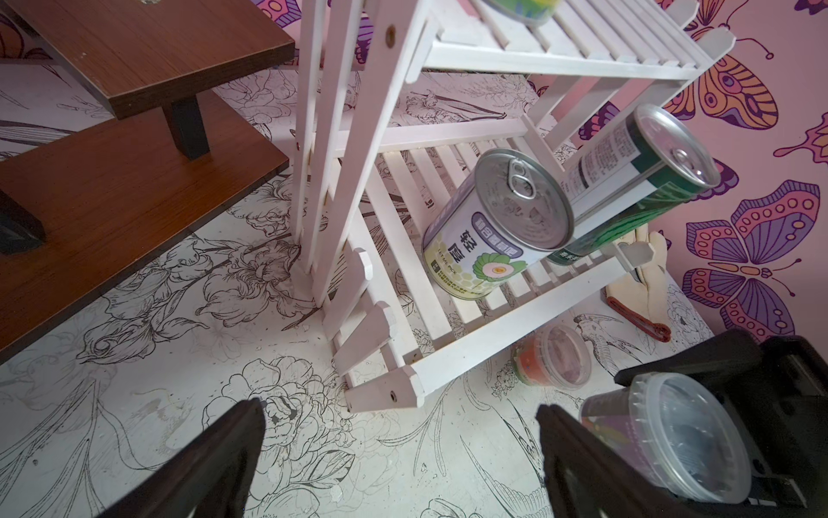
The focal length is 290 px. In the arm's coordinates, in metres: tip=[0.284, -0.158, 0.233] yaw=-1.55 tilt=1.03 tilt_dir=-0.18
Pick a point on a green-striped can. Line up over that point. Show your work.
Green-striped can: pixel (642, 169)
Where the gripper would land: (325, 429)
Offset right in the image ≈ 0.171 m
Offset up in the image ≈ 0.144 m
Image right, in the arm's axes = (cos(yaw), sin(yaw)) = (cos(-1.55), sin(-1.55)) = (0.021, -1.000)
Image up, in the arm's axes = (-sin(yaw), cos(yaw)) = (1.000, 0.021)
Move = offset right · image right + offset up · image up = 0.171 · (0.021, -1.000) + 0.144 · (1.000, 0.021) = (0.148, -0.168) m
Target = tip + move = (0.284, -0.158) + (0.148, -0.168) = (0.432, -0.326) m
Distance to move = √(0.148² + (-0.168)²) = 0.224 m
Already lined up (within 0.02 m)? 0.224 ≥ 0.02, so no
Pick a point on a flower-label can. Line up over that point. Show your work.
Flower-label can: pixel (504, 222)
Where the gripper would land: (325, 429)
Offset right in the image ≈ 0.066 m
Offset up in the image ≈ 0.096 m
Image right, in the arm's axes = (cos(yaw), sin(yaw)) = (cos(-1.55), sin(-1.55)) = (0.021, -1.000)
Image up, in the arm's axes = (-sin(yaw), cos(yaw)) = (1.000, 0.021)
Move = offset right · image right + offset up · image up = 0.066 · (0.021, -1.000) + 0.096 · (1.000, 0.021) = (0.097, -0.064) m
Target = tip + move = (0.284, -0.158) + (0.097, -0.064) = (0.381, -0.222) m
Distance to move = √(0.097² + (-0.064)²) = 0.116 m
Already lined up (within 0.02 m)? 0.116 ≥ 0.02, so no
